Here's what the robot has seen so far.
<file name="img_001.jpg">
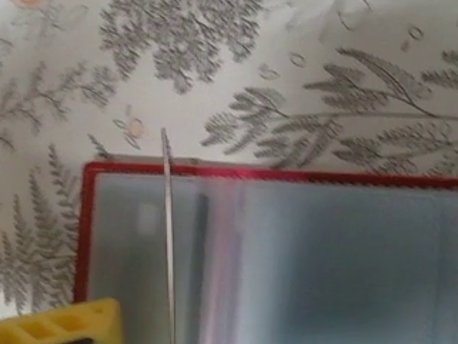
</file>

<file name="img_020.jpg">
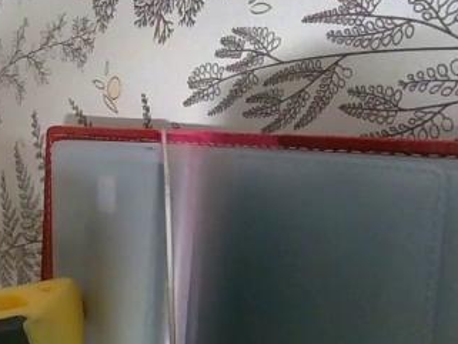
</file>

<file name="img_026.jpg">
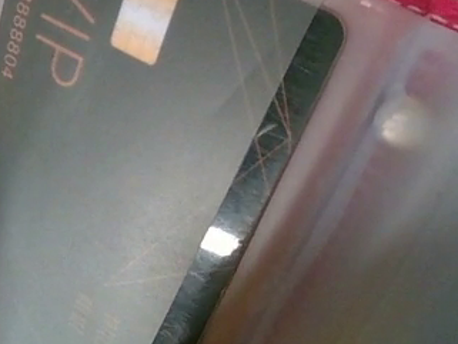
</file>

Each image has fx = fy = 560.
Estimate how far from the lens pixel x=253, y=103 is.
about 3.3 in
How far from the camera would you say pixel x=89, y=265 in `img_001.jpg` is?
about 8.7 in
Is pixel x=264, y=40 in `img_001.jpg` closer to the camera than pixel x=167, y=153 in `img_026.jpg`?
nope
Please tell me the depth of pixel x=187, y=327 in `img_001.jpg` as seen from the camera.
about 7.3 in
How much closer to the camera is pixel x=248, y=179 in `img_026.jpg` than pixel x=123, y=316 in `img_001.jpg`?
4.7 in
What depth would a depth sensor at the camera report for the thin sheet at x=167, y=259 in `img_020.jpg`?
about 5.4 in
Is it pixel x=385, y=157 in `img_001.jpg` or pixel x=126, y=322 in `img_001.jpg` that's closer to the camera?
pixel x=385, y=157 in `img_001.jpg`
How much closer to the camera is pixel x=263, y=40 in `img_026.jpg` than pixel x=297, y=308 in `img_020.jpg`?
1.3 in
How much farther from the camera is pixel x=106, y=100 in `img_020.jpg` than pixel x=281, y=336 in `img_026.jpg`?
3.5 in
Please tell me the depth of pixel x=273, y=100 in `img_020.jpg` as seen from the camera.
about 5.1 in
